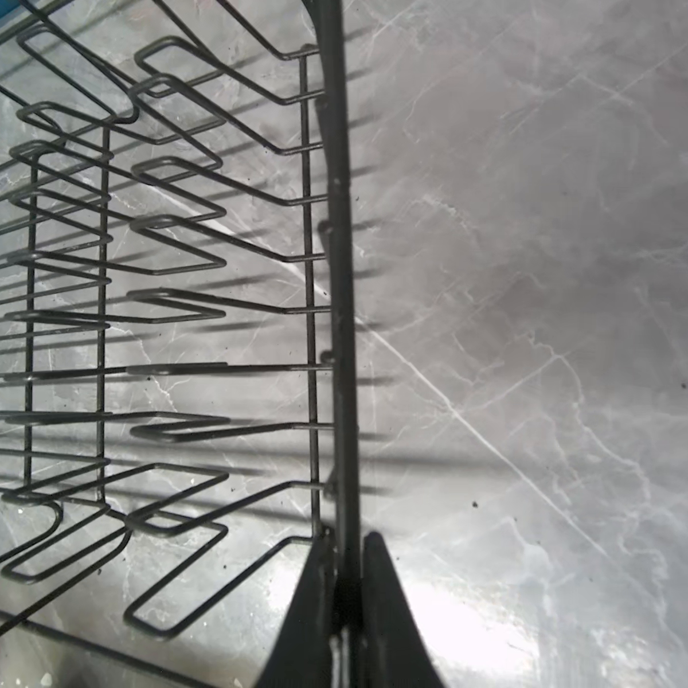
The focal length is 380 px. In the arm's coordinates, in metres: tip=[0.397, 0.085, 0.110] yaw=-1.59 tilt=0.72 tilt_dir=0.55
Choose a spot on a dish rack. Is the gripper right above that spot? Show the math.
Dish rack: at (349, 638)
Going straight down, the gripper lands at: (428, 470)
Offset right in the picture ≈ 0.009 m (measured parallel to the ground, though from here the point appears left of the landing spot)
Offset up in the picture ≈ -0.008 m
Picture right, in the arm's axes = (cos(yaw), sin(yaw)) = (cos(-1.59), sin(-1.59)) = (-0.019, -1.000)
Picture up, in the arm's axes = (-sin(yaw), cos(yaw)) = (1.000, -0.019)
Move = offset right · picture right + offset up · picture up = 0.009 · (-0.019, -1.000) + (-0.008) · (1.000, -0.019) = (-0.008, -0.009) m
Target = tip + move = (0.397, 0.085) + (-0.008, -0.009) = (0.389, 0.076) m
Distance to move = √((-0.008)² + (-0.009)²) = 0.012 m
Lined up (within 0.02 m)? 0.012 < 0.02, so yes
